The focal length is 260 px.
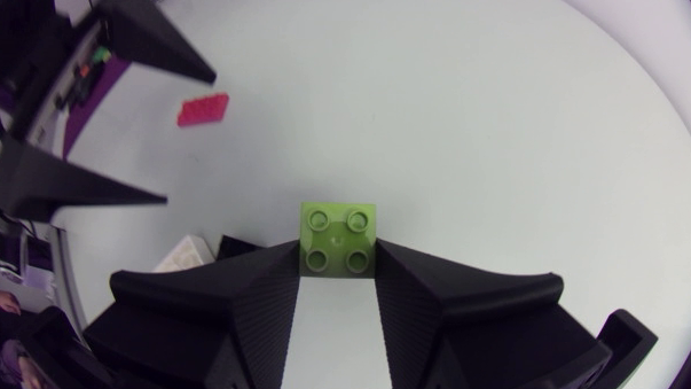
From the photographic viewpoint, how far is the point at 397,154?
193 mm

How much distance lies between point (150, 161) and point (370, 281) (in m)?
0.275

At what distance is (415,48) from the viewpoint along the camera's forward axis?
8.82 inches

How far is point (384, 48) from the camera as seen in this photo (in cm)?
23.0

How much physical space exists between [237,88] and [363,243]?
23.0cm

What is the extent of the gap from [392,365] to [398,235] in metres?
0.105

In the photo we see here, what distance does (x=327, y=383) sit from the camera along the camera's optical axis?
0.491 ft

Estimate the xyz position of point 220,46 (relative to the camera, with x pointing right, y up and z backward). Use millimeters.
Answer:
(-172, 201, -287)

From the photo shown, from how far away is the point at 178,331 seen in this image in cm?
3.7

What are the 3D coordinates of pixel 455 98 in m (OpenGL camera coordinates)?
(0.095, 0.081, -0.199)

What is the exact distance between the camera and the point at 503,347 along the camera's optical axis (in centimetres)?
3.6

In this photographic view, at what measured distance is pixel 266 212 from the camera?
0.646 ft

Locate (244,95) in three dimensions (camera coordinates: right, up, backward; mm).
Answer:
(-105, 101, -243)

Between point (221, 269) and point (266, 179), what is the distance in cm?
15.1

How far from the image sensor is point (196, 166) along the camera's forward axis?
22.5cm

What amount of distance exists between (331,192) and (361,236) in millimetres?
89

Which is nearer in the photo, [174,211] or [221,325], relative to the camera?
[221,325]

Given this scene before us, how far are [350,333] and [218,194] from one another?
0.156 m

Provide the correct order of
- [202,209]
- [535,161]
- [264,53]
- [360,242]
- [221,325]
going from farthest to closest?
[264,53] → [202,209] → [535,161] → [360,242] → [221,325]

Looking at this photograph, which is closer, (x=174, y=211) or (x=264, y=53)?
(x=174, y=211)

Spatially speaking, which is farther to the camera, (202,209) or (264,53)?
(264,53)

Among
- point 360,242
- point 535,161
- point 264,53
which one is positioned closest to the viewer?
point 360,242

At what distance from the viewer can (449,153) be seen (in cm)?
18.6
